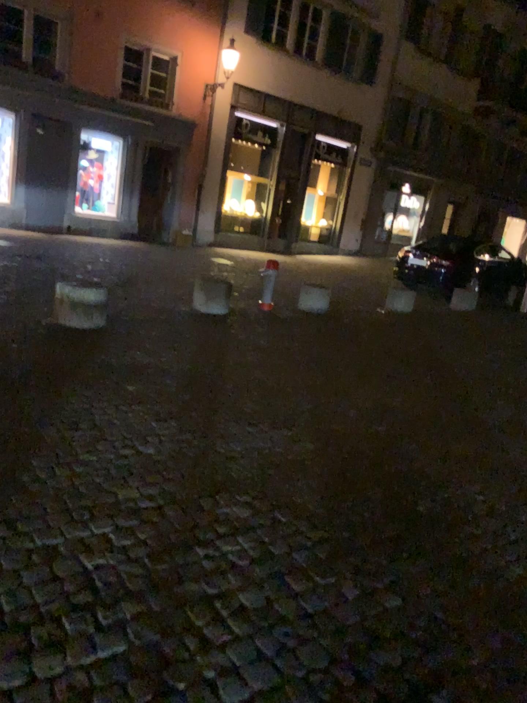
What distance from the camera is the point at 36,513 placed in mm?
2346

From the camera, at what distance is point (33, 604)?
186 cm

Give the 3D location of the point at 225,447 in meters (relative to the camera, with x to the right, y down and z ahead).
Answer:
(-0.21, 0.58, 3.26)

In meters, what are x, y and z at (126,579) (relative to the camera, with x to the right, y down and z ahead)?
(-0.47, 0.82, 2.02)

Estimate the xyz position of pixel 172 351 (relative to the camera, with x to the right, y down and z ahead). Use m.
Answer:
(-0.77, 0.07, 4.97)

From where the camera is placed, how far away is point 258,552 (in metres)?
2.30

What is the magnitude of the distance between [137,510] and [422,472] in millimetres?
1671

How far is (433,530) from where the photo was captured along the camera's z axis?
2.67 m

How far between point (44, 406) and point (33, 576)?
162 centimetres

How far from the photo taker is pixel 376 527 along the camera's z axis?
263 cm

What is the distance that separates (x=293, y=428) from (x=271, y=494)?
3.15 feet

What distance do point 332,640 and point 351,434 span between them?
1.96 meters

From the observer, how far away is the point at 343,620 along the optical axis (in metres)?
1.96

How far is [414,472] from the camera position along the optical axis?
329 centimetres

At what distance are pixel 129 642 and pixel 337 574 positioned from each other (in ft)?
2.77

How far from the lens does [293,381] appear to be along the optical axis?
4723 mm

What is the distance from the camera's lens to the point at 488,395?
4.93 m

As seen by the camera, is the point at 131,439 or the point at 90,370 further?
the point at 90,370

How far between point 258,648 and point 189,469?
1.24 meters
